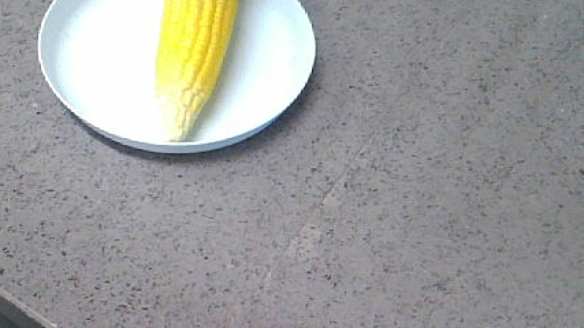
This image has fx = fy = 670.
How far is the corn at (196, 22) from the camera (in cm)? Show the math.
Physical size ≈ 4.5 cm
Endpoints: (163, 16), (231, 30)
Apparent size = √((231 - 163)² + (30 - 16)²) = 69 px
Distance = focal length · physical size / apparent size = 670 · 4.5 / 69 = 43.7 cm
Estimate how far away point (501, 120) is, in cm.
44.8
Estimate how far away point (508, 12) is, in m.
0.504
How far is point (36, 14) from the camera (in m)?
0.488
